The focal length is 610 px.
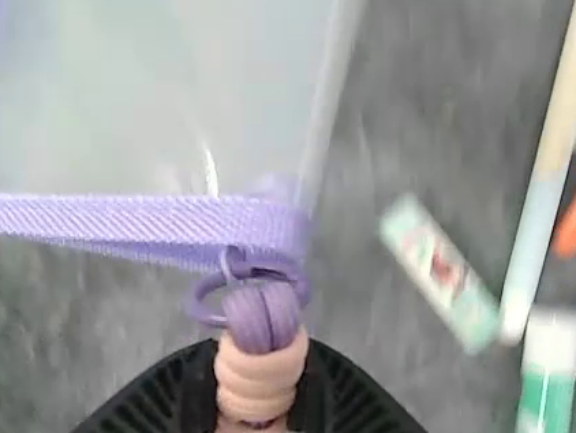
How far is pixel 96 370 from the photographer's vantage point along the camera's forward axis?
0.844ft

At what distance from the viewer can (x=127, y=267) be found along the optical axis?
10.11 inches

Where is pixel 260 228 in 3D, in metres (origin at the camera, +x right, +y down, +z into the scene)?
(-0.006, 0.003, 0.127)

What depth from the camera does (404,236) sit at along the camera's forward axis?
0.250m

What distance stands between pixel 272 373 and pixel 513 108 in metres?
0.181

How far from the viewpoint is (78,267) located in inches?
10.14

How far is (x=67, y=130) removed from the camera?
25.4 cm

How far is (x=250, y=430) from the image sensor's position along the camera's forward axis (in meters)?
0.117

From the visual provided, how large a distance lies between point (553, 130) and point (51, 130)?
0.651 feet

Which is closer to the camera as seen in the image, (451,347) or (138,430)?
(138,430)

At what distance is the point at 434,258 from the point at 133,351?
131 mm

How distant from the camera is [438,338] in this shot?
251 millimetres

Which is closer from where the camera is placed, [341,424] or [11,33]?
[341,424]

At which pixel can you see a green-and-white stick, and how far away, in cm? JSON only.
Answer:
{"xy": [539, 424], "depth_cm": 23.5}

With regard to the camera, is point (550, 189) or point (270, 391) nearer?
point (270, 391)

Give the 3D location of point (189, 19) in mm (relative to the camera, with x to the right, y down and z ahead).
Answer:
(-39, -78, 253)

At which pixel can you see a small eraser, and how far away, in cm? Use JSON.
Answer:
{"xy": [440, 273], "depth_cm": 24.5}

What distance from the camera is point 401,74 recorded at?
25.1cm

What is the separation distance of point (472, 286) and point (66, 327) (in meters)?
0.170
